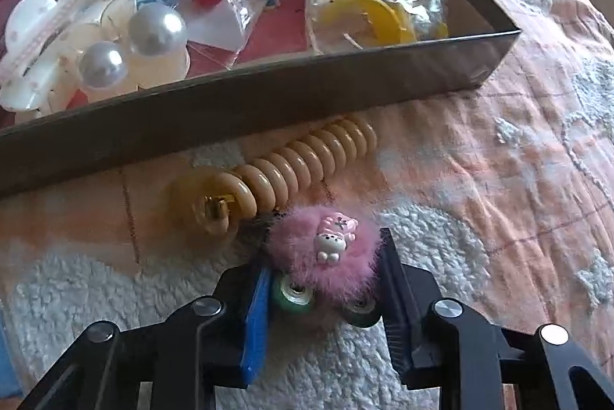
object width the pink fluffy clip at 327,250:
3.2 cm
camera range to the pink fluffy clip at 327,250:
9.8 cm
